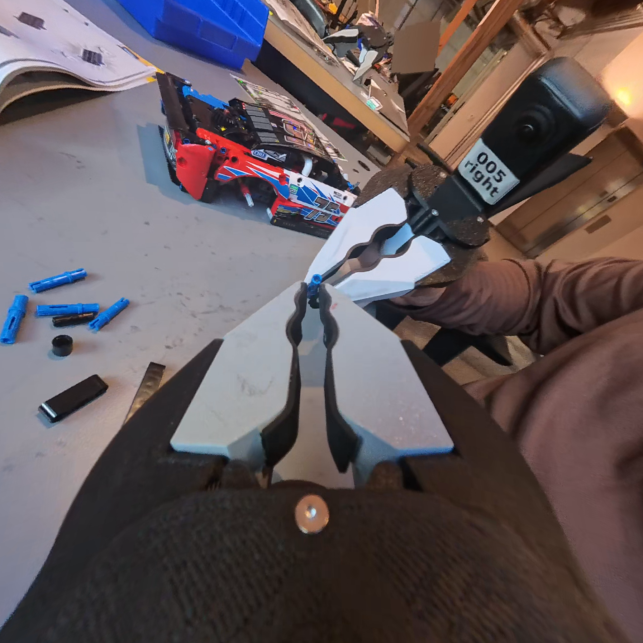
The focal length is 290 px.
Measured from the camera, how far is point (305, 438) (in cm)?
18.2

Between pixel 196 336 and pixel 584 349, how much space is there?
32.0 centimetres

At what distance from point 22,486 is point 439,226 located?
0.811ft

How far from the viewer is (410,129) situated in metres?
3.372

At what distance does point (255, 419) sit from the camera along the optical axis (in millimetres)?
71

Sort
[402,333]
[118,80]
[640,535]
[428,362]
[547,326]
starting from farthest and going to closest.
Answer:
1. [402,333]
2. [547,326]
3. [118,80]
4. [640,535]
5. [428,362]

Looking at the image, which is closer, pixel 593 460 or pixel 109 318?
pixel 109 318

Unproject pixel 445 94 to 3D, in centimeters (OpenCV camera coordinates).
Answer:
(136.4, -251.3, 314.4)

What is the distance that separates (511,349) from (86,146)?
3.139 feet

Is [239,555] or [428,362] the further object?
[428,362]

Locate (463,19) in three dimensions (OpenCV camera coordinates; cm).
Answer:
(231.8, -493.1, 462.2)

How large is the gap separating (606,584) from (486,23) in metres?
4.195

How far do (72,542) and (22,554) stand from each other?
0.281 ft

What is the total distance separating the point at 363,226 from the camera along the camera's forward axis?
0.177m

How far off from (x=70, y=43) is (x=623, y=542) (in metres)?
0.594

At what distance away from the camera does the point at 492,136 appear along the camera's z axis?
0.181 m

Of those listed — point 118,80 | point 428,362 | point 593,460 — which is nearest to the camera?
point 428,362

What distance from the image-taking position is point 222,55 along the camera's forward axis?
0.483 metres

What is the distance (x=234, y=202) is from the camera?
28.1 cm

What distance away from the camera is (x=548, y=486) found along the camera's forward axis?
206mm

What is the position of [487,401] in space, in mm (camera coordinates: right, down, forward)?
(165, 79, 293)

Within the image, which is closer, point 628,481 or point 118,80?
point 628,481

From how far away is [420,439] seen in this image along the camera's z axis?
6.7cm
